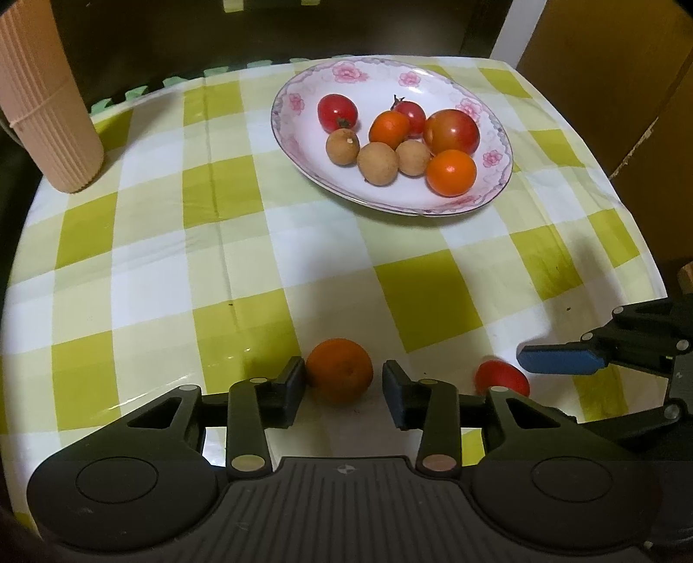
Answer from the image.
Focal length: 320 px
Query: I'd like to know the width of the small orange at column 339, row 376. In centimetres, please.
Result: around 3.1 cm
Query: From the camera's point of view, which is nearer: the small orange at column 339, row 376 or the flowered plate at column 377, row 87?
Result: the small orange
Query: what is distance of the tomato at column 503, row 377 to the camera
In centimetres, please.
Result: around 15.9 cm
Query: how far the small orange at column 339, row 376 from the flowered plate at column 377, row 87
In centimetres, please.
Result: around 25.0 cm
